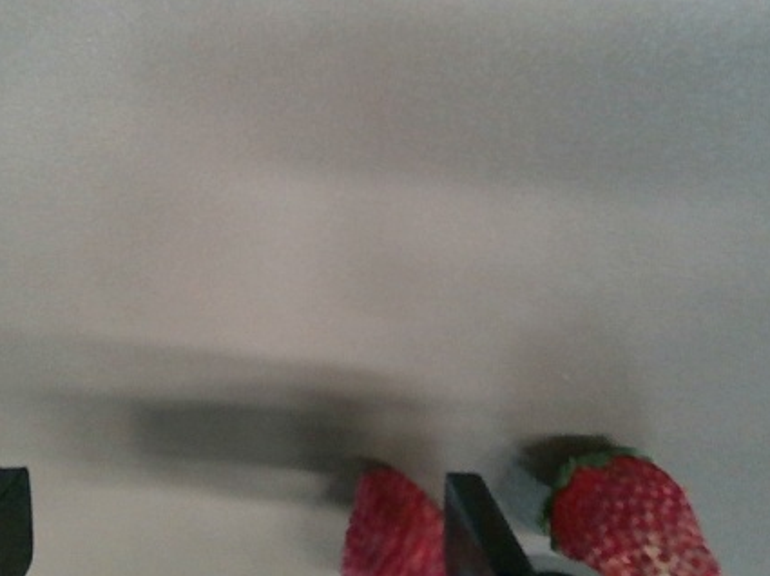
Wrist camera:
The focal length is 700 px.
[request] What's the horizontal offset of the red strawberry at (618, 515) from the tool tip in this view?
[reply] That's 8.0 cm right.
